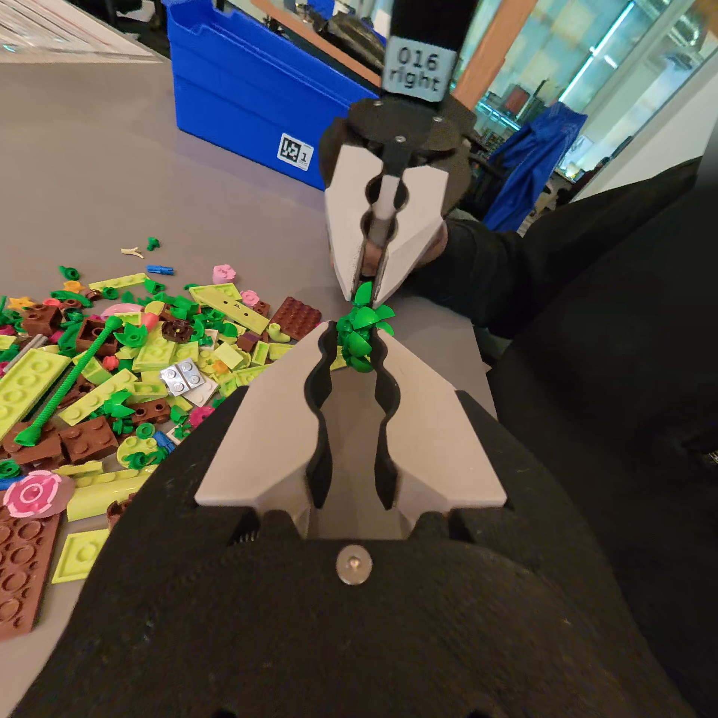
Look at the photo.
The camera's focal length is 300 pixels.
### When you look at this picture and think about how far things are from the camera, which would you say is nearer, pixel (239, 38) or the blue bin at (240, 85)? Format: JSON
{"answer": "blue bin at (240, 85)"}

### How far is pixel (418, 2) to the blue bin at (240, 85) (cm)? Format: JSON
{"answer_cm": 25.9}

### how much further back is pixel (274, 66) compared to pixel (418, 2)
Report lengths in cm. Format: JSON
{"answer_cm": 16.0}

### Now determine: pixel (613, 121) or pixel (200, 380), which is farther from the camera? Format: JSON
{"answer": "pixel (613, 121)"}

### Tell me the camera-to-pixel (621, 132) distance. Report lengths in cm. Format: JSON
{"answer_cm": 320.3}

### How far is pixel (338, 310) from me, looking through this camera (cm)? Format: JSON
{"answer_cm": 28.1}

